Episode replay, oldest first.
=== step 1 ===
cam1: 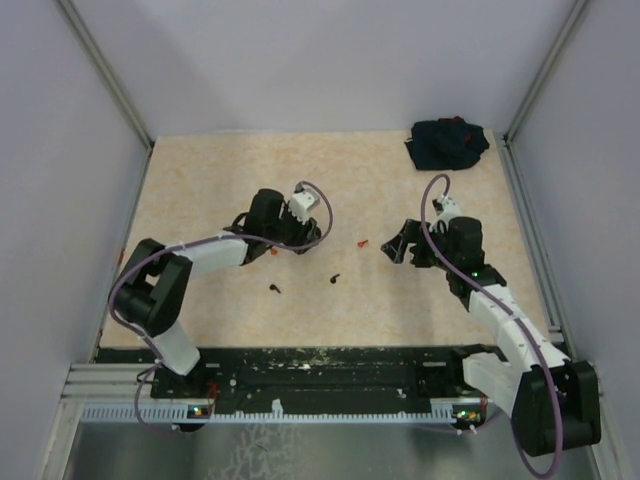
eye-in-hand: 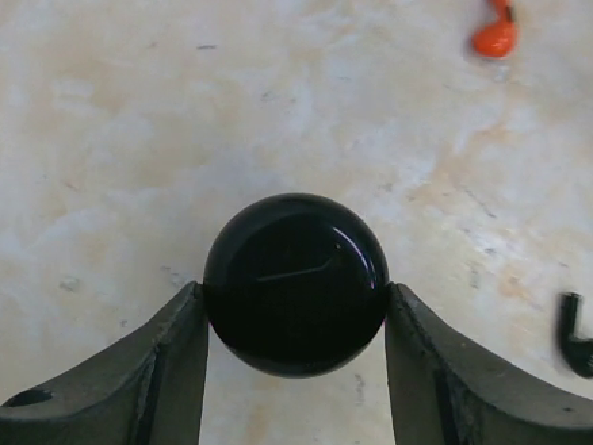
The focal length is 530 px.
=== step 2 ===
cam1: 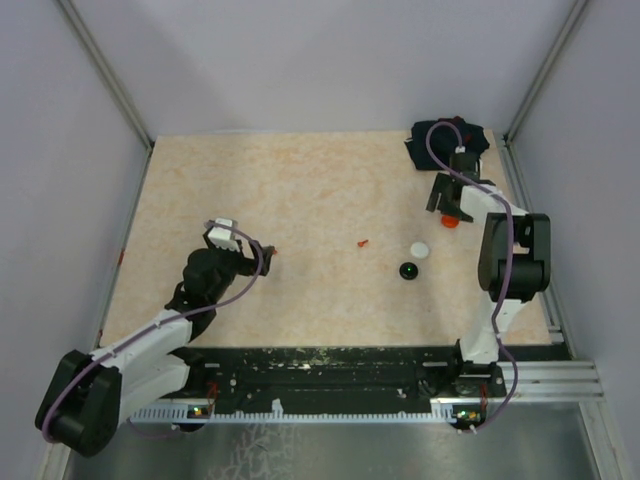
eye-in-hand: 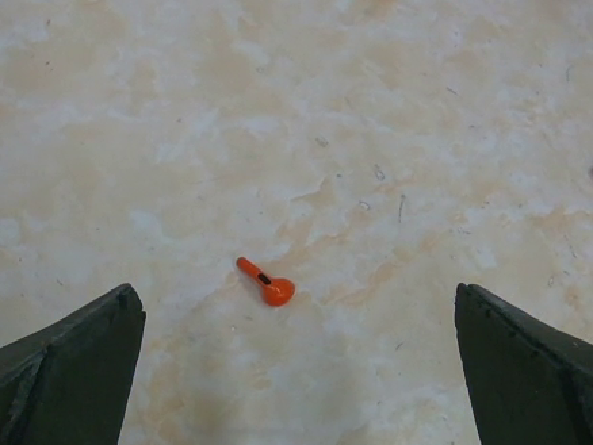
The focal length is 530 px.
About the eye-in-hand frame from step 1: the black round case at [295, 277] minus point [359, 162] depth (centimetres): -7.7
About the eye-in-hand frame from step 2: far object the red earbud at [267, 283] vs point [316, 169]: point [316, 169]
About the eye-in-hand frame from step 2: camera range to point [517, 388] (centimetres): 10.6
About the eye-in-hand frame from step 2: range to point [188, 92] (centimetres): 31.2
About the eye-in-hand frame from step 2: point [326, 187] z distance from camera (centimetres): 30.0
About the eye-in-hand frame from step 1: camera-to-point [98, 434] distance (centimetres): 6.5
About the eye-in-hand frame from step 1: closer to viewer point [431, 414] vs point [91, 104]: point [431, 414]
